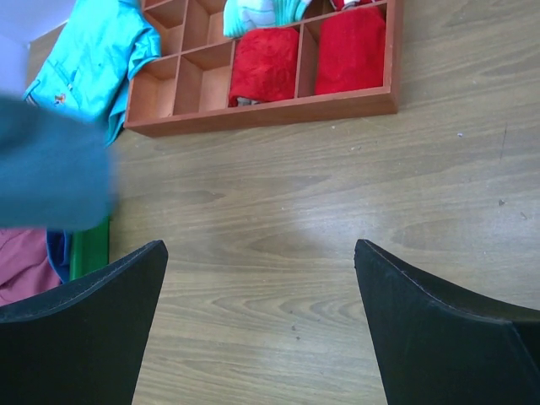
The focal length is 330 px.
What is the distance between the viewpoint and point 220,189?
0.417 metres

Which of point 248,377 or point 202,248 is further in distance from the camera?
point 202,248

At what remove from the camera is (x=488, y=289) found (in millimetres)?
272

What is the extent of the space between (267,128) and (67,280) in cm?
33.2

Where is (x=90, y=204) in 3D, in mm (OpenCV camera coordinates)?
(-177, 0, 320)

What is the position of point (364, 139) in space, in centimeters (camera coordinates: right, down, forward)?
(9.4, -6.6, 33.8)

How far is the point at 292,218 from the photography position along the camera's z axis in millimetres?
365

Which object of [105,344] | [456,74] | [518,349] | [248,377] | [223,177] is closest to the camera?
[518,349]

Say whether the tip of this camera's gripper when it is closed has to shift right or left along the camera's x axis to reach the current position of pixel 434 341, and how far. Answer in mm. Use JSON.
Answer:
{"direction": "right", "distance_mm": 43}

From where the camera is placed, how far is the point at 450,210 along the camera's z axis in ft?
0.960

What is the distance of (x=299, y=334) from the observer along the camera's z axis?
13.51 inches

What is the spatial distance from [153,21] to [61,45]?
0.785ft

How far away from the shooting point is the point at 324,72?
32.1cm

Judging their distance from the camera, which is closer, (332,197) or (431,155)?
(431,155)

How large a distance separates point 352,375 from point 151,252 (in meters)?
0.263

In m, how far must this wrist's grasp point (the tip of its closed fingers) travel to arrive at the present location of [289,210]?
0.220

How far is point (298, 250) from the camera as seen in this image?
0.356 metres

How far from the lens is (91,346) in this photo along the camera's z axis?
0.290 feet

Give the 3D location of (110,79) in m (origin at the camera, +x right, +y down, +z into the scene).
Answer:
(-0.235, -0.182, 0.478)

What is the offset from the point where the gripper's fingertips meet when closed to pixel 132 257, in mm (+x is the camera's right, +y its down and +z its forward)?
(-44, 0, -31)

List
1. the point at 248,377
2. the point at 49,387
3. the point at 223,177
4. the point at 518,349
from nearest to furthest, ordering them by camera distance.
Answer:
the point at 518,349 → the point at 49,387 → the point at 248,377 → the point at 223,177

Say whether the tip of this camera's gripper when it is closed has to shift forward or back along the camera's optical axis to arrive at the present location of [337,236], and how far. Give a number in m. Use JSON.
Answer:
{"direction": "forward", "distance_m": 0.189}

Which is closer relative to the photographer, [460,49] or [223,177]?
[460,49]

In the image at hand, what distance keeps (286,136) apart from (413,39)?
0.161 metres

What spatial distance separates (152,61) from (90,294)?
0.425 meters

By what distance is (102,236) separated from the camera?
494 mm

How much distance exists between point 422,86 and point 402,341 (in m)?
0.291
